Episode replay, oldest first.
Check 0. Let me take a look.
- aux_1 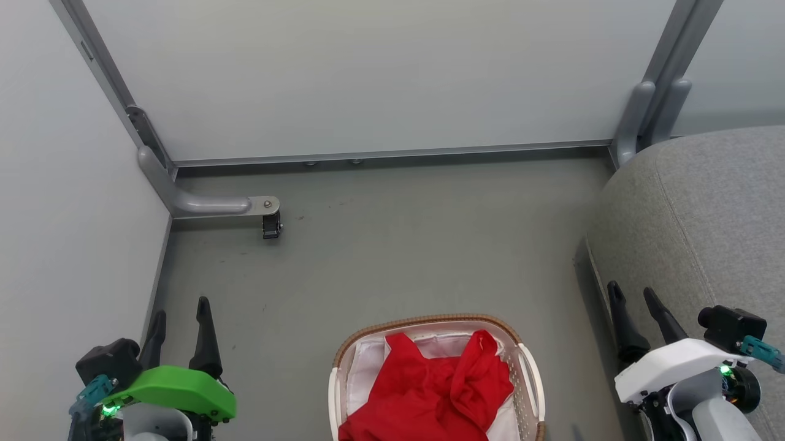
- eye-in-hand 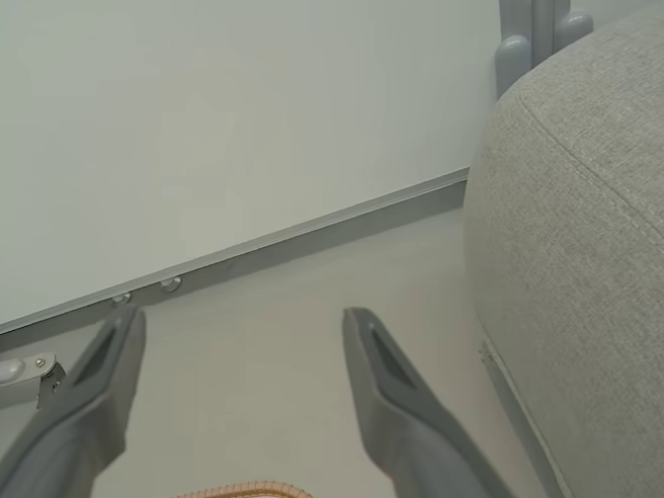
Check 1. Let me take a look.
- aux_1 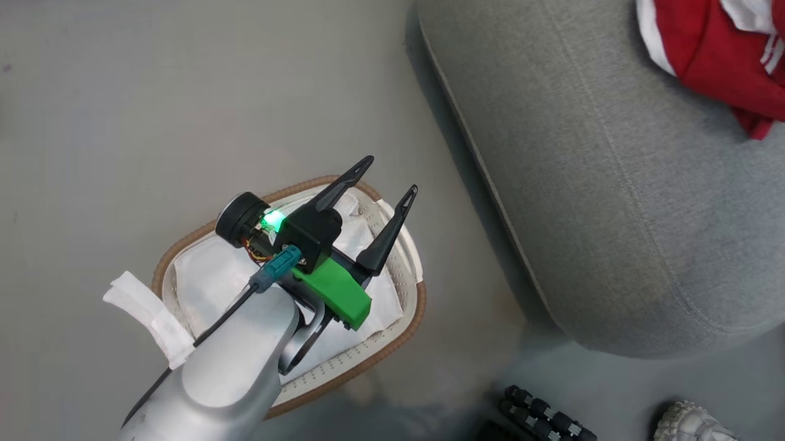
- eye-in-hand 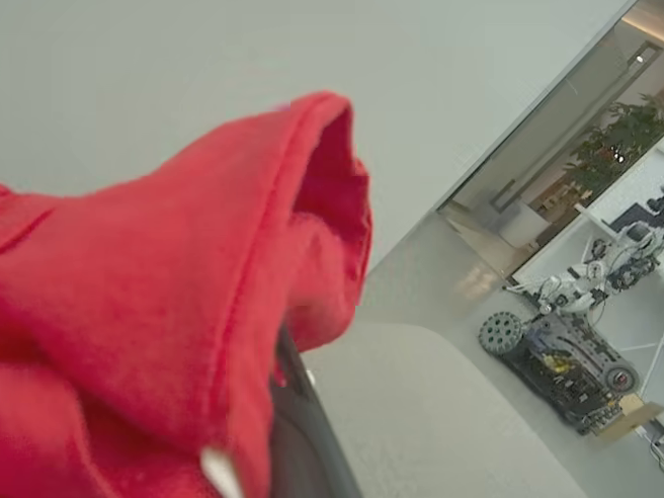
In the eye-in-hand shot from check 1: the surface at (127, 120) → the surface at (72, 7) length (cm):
13.5
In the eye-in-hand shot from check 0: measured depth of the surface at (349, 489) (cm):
49.9
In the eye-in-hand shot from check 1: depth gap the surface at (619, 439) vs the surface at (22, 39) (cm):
230.4
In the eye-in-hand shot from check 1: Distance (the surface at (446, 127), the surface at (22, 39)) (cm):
67.2
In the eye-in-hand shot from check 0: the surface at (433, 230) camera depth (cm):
74.0
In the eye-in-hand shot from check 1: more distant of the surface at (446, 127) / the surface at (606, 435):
surface at (606, 435)
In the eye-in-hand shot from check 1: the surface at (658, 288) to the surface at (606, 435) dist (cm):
97.5
